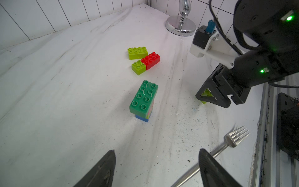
- the spoon at <231, 140> distance from fingertips: 233 mm.
